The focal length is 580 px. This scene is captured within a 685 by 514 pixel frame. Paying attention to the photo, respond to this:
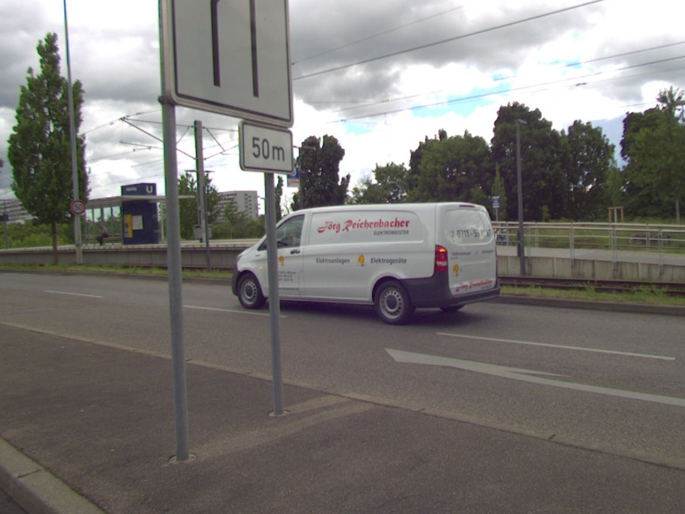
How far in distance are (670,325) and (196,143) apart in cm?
2731

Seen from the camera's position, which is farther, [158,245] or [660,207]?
[660,207]

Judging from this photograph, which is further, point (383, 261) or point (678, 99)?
point (678, 99)

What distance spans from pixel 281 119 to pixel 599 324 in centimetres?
618

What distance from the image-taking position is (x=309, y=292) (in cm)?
1016

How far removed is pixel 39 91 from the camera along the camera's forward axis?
2626cm

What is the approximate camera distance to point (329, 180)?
57646 millimetres

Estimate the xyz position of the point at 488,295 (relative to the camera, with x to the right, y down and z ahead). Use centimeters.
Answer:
(200, 51, 785)

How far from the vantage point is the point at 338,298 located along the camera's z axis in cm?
974

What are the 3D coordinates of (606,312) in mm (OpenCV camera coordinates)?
(4422, 905, 9551)

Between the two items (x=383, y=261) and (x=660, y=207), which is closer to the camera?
(x=383, y=261)

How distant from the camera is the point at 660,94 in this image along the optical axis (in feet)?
95.1

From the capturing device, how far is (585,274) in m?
16.6

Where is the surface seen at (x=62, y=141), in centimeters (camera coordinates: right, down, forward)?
(-1225, -493, 2604)

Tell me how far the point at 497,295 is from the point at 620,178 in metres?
30.5

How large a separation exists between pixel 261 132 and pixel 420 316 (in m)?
5.01

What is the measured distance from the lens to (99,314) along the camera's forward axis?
37.4ft

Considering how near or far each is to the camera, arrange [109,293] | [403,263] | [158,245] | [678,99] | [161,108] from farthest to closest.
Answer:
[158,245] → [678,99] → [109,293] → [403,263] → [161,108]

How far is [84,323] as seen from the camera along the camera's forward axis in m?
10.4

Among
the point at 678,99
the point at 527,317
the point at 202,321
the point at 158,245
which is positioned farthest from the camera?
the point at 158,245

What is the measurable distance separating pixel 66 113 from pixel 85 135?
1.55m

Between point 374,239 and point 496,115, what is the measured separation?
38.8 meters

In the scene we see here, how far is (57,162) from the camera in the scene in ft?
85.3
